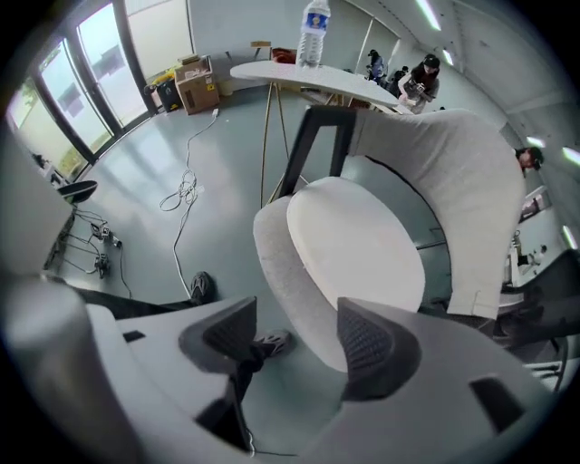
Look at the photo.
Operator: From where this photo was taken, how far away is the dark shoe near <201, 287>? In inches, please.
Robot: 21.9 in
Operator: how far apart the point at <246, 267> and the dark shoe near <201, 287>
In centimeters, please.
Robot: 24.3 cm
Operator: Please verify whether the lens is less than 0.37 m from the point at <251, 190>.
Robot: no
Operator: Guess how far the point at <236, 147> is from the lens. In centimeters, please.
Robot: 101.0 cm
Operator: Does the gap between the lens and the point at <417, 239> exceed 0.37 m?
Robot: yes
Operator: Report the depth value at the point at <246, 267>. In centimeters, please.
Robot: 67.8 cm
